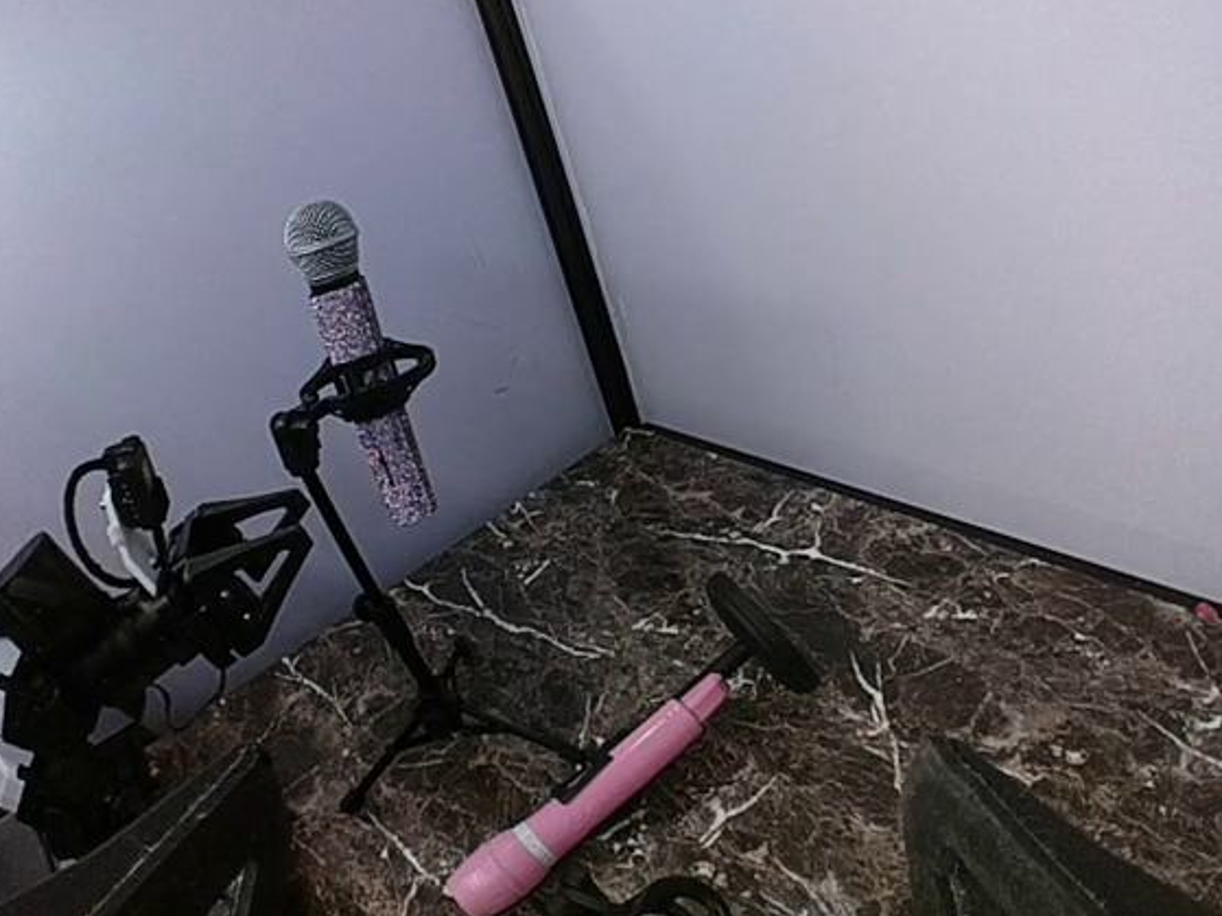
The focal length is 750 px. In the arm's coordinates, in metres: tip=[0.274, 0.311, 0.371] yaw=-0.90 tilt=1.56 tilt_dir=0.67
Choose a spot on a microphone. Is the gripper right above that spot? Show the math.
Microphone: at (320, 232)
Spot straight below the gripper: below the picture
Error right in the picture ~ -0.171 m
Error up in the picture ~ 0.387 m
Picture right, in the arm's axes = (cos(yaw), sin(yaw)) = (cos(-0.90), sin(-0.90)) = (0.622, -0.783)
Picture up, in the arm's axes = (-sin(yaw), cos(yaw)) = (0.783, 0.622)
Move = error right * picture right + error up * picture up = -0.171 * (0.622, -0.783) + 0.387 * (0.783, 0.622) = (0.197, 0.375) m
New position = tip + move = (0.274, 0.311) + (0.197, 0.375) = (0.471, 0.686) m
Length of the move = sqrt(0.197**2 + 0.375**2) = 0.424 m
Lined up (within 0.02 m)? 0.424 >= 0.02, so no
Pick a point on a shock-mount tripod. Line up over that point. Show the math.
Shock-mount tripod: at (363, 396)
Spot straight below the gripper: below the picture
Error right in the picture ~ -0.170 m
Error up in the picture ~ 0.356 m
Picture right, in the arm's axes = (cos(yaw), sin(yaw)) = (cos(-0.90), sin(-0.90)) = (0.622, -0.783)
Picture up, in the arm's axes = (-sin(yaw), cos(yaw)) = (0.783, 0.622)
Move = error right * picture right + error up * picture up = -0.170 * (0.622, -0.783) + 0.356 * (0.783, 0.622) = (0.173, 0.355) m
New position = tip + move = (0.274, 0.311) + (0.173, 0.355) = (0.447, 0.666) m
Length of the move = sqrt(0.173**2 + 0.355**2) = 0.395 m
Already lined up (within 0.02 m)? 0.395 >= 0.02, so no
